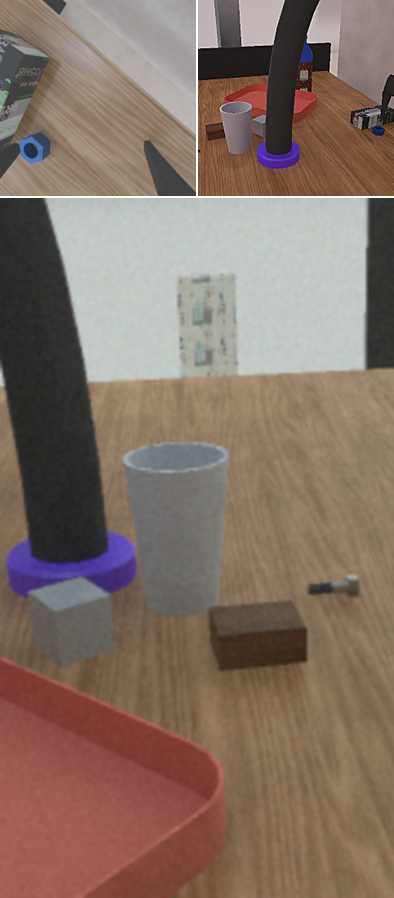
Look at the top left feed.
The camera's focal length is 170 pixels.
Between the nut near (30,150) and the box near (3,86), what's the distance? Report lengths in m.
Best guess: 0.074 m.
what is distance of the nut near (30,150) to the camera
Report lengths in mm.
Roughly 175 mm from the viewpoint.
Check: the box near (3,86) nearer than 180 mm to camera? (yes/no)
Yes
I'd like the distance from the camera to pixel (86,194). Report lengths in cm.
Its depth is about 17.1 cm.
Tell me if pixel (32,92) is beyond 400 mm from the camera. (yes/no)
No
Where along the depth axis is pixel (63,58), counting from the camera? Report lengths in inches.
Maybe 6.1 in.
